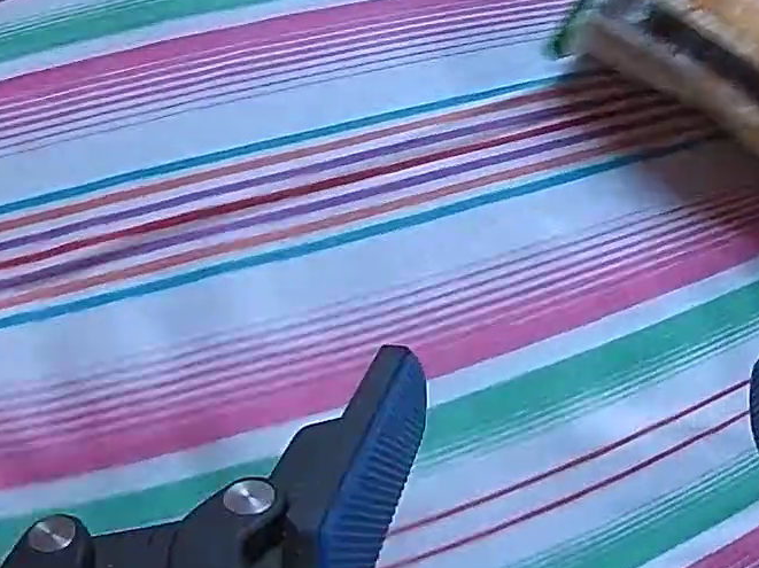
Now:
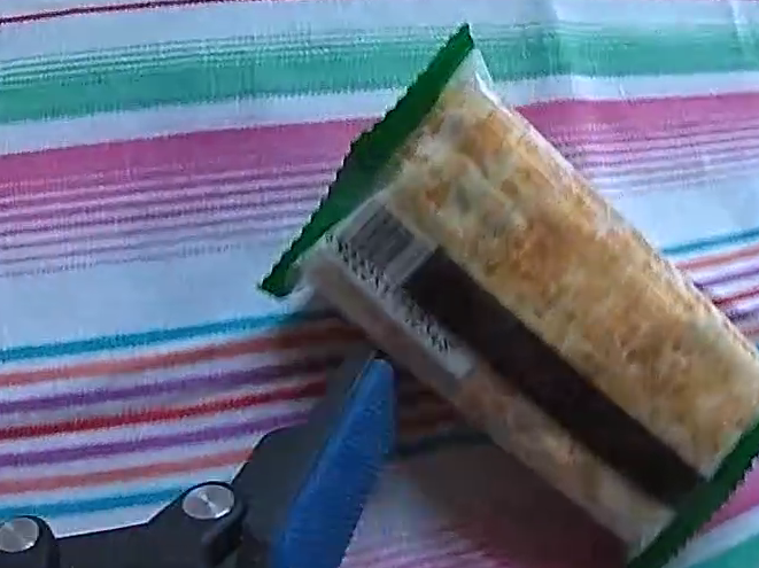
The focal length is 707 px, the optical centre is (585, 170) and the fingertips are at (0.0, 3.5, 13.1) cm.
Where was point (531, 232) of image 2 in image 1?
out of view
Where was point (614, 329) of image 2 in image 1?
out of view
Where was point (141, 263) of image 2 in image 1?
[450, 57]
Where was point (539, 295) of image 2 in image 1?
[721, 21]
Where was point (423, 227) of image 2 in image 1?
out of view
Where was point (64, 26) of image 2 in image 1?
out of view
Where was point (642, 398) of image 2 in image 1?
out of view
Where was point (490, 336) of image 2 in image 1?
[699, 46]
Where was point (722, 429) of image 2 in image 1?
out of view
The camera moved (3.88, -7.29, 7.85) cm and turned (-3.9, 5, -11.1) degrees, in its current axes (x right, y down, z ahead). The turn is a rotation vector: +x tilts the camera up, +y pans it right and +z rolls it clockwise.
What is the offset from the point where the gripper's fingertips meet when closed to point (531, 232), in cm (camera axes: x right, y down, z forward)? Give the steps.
In image 1: out of view, so can't triangulate
Depth by eye ≈ 12.5 cm
Right of the camera = (x - centre x) · depth / focal length = (531 - 585) · 12.5 / 707 = -1.0 cm
Down from the camera = (y - centre y) · depth / focal length = (232 - 170) · 12.5 / 707 = 1.1 cm
From the fingertips = (right, down, depth) - fingertips = (-1.0, 1.1, 12.5) - (0.0, 3.5, 13.1) = (-1.0, -2.4, -0.6) cm
Would the fingertips close on that exact spot? no
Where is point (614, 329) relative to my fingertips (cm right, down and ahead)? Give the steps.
In image 1: out of view, so can't triangulate
Depth by eye ≈ 12.7 cm
Right of the camera = (x - centre x) · depth / focal length = (614 - 585) · 12.7 / 707 = 0.5 cm
Down from the camera = (y - centre y) · depth / focal length = (329 - 170) · 12.7 / 707 = 2.9 cm
From the fingertips = (right, down, depth) - fingertips = (0.5, 2.9, 12.7) - (0.0, 3.5, 13.1) = (0.5, -0.6, -0.4) cm
Would the fingertips close on that exact spot? yes
